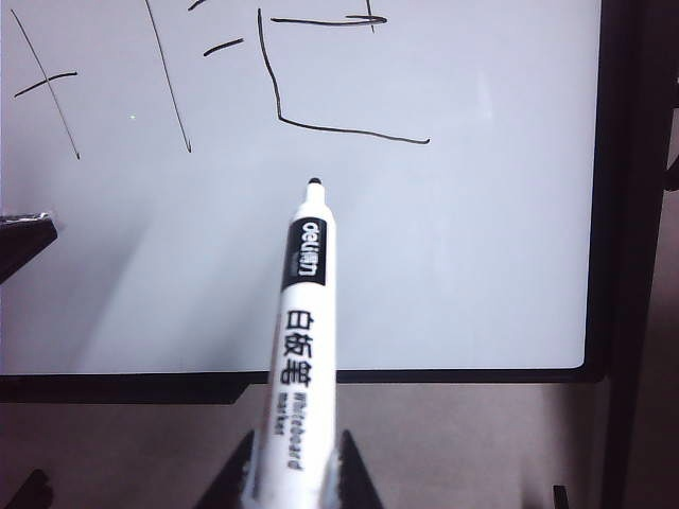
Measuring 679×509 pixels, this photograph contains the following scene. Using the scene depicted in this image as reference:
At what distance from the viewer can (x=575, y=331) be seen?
388 mm

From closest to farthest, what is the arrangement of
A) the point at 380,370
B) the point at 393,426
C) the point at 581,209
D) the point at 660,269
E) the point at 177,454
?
the point at 581,209
the point at 660,269
the point at 380,370
the point at 177,454
the point at 393,426

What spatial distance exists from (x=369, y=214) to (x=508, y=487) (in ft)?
3.07

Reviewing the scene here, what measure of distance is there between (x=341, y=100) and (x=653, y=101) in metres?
0.18

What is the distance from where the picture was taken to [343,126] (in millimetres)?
328

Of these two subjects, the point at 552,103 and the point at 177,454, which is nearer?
the point at 552,103

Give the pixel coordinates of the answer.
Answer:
[329, 75]

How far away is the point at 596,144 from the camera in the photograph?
304mm

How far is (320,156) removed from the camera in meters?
0.34

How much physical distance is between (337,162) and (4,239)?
0.663 feet

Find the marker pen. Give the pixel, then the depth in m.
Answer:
(301,349), 0.104 m

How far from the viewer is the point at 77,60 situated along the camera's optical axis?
336mm

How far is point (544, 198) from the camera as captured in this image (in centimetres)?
33.2

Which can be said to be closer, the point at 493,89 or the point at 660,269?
the point at 493,89

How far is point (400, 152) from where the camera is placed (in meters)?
0.33

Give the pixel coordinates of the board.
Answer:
(447, 265)

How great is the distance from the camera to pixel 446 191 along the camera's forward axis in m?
0.34

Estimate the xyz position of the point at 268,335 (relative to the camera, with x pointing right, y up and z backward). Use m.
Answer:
(-0.072, -0.077, -0.450)

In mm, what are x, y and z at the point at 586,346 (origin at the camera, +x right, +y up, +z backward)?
(195, -75, -392)

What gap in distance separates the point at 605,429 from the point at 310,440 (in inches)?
16.98
